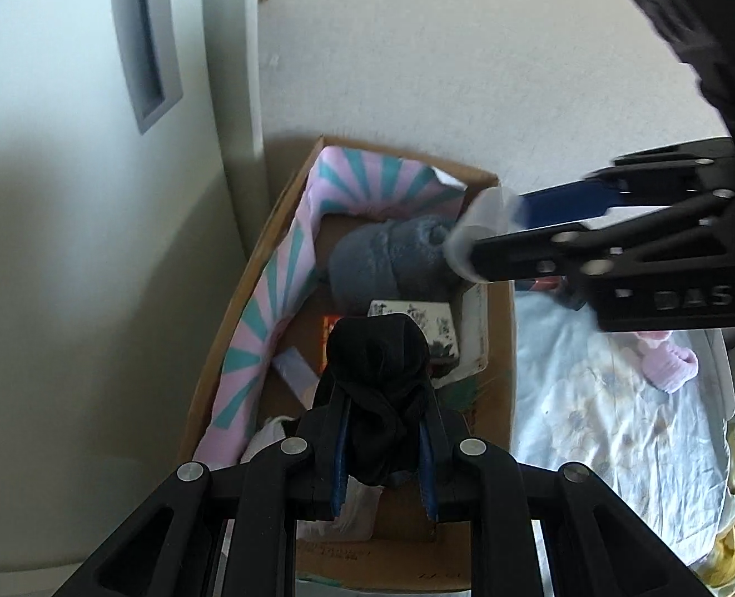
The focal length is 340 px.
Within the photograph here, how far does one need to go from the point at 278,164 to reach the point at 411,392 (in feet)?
1.047

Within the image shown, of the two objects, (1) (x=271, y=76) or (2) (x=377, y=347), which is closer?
(2) (x=377, y=347)

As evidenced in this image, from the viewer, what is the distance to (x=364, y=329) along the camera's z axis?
4.55 inches

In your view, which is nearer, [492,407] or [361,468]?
[361,468]

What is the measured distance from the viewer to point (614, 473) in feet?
0.858

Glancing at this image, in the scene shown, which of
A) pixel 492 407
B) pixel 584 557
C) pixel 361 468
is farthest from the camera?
pixel 492 407

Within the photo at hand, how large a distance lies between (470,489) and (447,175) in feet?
0.976

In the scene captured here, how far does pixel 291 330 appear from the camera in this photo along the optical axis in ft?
0.971

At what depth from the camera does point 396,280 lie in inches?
11.02

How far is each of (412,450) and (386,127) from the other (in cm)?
30.2

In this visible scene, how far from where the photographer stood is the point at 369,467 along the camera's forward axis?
0.325ft

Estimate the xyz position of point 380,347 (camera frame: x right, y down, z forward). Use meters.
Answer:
(0.004, 0.016, 0.112)

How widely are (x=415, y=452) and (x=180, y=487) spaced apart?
0.070m

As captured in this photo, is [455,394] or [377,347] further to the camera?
[455,394]

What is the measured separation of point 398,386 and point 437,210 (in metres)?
0.273

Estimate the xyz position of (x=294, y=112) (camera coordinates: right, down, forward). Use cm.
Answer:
(-7.3, -18.5, 29.8)

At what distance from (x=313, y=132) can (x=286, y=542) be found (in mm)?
347

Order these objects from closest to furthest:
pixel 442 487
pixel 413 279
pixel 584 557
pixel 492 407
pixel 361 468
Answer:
pixel 584 557 → pixel 442 487 → pixel 361 468 → pixel 492 407 → pixel 413 279

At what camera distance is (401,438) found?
9.9cm

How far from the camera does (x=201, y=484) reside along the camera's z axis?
66 mm

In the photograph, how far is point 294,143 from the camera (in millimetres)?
329

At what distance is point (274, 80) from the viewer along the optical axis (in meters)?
0.266

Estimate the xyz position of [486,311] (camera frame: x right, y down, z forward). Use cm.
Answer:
(8.8, 0.9, 24.2)
